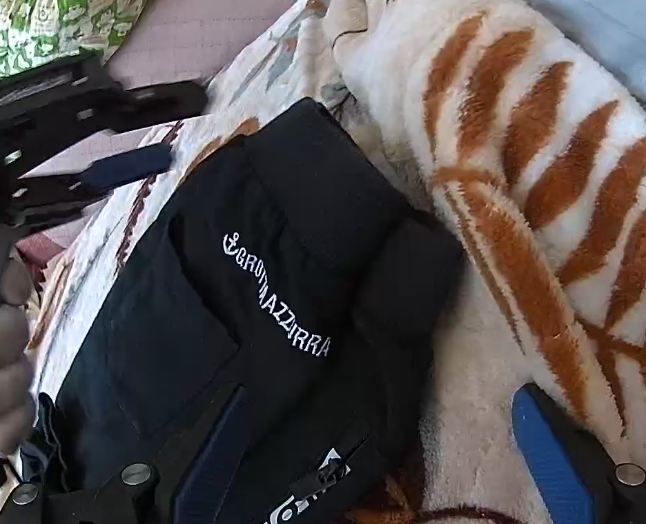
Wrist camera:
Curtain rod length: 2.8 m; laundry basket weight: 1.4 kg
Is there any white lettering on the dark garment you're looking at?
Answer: Yes, the dark garment has white lettering on it.
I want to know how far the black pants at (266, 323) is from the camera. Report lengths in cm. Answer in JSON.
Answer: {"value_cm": 15.6}
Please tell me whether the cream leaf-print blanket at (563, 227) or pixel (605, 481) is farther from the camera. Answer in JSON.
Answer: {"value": "cream leaf-print blanket at (563, 227)"}
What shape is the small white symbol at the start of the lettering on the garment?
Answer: It is shaped like an anchor.
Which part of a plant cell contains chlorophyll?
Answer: The chloroplasts
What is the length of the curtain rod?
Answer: 2.8 m
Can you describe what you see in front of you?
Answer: A black piece of clothing with white printing lies on a soft cream blanket with a brown leaf-like pattern. A pinkish quilted fabric and a green and white patterned cloth are behind it. Black gripper parts with dark blue pads show at the left and along the bottom.
